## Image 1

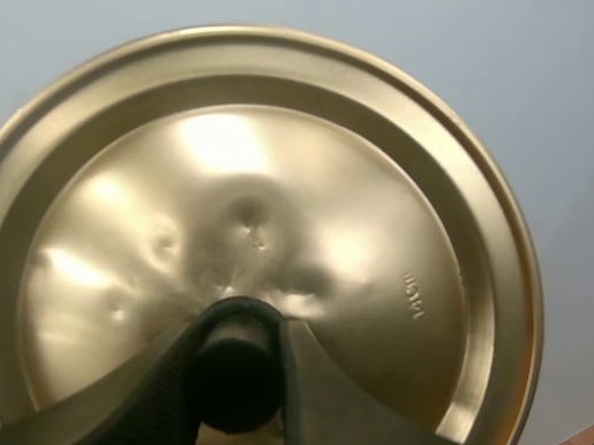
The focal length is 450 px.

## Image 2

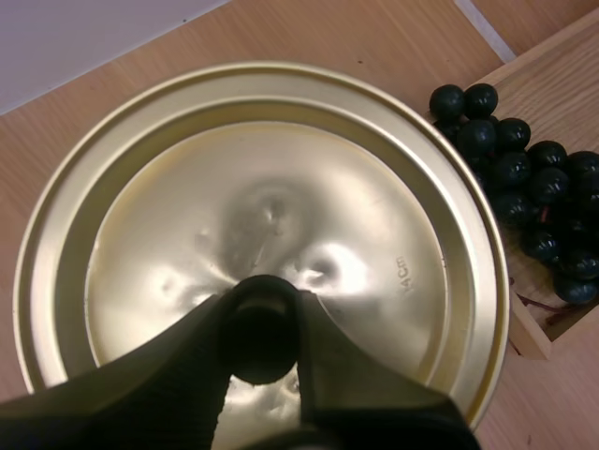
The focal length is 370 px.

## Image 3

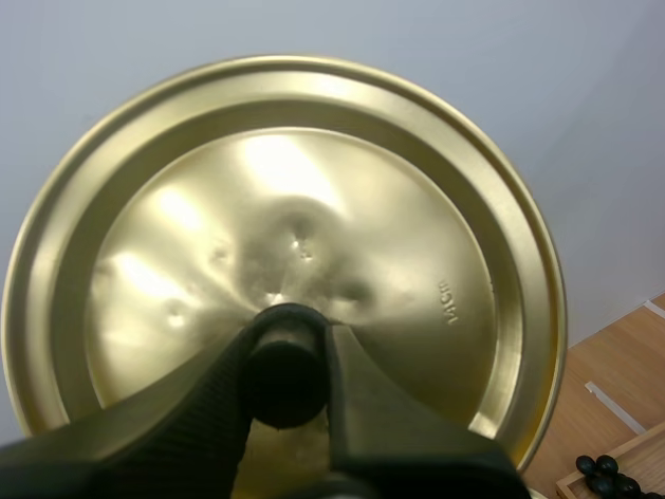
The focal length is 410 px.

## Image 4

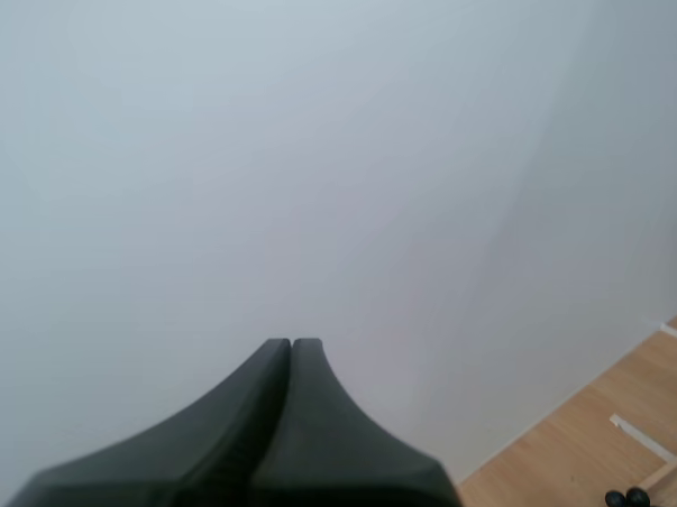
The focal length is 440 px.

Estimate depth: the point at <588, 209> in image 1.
480 millimetres, roughly.
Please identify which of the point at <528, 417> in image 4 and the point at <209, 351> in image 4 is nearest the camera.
The closer one is the point at <209, 351> in image 4.
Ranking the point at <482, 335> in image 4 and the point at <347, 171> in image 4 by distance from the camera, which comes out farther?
I think the point at <482, 335> in image 4.
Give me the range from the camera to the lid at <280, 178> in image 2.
154 millimetres or so.
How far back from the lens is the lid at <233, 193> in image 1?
Somewhere near 164 millimetres.
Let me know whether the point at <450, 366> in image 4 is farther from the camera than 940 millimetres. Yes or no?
No.
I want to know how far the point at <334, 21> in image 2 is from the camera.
Around 265 millimetres.
